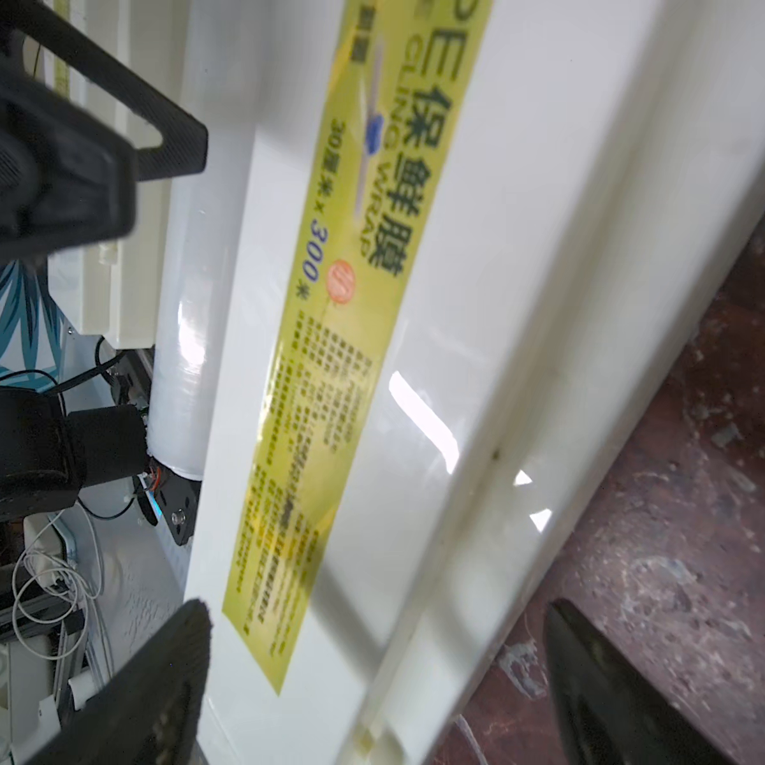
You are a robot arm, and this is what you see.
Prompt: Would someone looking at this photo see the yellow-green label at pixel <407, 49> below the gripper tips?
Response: No.

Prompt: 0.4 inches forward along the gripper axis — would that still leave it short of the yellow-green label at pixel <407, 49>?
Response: yes

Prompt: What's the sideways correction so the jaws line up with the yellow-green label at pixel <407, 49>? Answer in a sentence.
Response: For the fingers to line up with the yellow-green label at pixel <407, 49>, the hand should shift 0.2 inches right.

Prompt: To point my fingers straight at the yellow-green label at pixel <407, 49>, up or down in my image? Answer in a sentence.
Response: In this camera frame, the fingers aim at the yellow-green label at pixel <407, 49> once they move up.

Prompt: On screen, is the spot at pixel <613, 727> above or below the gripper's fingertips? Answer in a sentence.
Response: The spot at pixel <613, 727> appears below the gripper's fingertips in the image.

